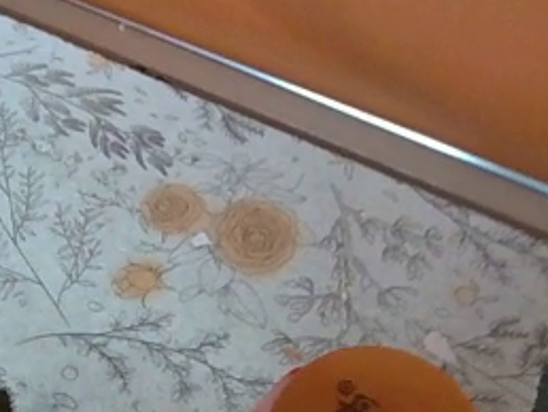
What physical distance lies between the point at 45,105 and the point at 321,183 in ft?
0.48

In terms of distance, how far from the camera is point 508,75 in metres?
0.39

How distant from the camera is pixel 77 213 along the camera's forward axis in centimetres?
38.2

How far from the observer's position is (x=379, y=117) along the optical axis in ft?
1.45

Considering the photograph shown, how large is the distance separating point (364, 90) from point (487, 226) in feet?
0.33

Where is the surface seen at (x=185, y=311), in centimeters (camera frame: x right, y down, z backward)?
(-3.8, 4.4, -35.7)

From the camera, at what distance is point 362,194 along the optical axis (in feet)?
1.29

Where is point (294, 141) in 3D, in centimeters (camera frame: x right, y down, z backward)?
(1.0, -3.3, -41.0)

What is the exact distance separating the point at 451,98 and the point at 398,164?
4.3 cm

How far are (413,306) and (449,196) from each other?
0.221 ft

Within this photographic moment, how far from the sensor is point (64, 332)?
13.77 inches

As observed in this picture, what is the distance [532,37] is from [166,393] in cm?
21.9

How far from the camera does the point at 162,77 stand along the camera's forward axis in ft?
1.42

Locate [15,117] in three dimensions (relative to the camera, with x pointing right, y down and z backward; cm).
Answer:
(-13.0, -4.5, -41.2)

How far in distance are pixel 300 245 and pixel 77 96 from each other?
0.465 ft

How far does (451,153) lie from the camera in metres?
0.42

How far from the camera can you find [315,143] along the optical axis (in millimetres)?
416

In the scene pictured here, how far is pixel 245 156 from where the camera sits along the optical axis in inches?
15.91
